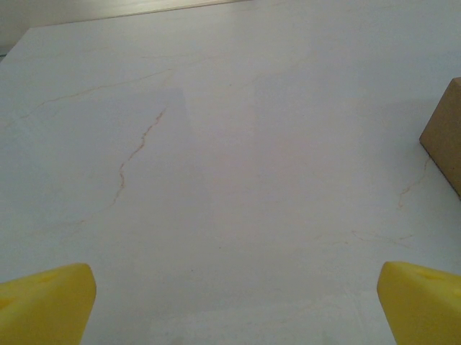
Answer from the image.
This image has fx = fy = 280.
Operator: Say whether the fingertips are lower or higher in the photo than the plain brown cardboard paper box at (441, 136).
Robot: Lower.
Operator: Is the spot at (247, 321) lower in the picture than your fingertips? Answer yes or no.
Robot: Yes.
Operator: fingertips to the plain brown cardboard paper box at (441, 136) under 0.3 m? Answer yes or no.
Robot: Yes.
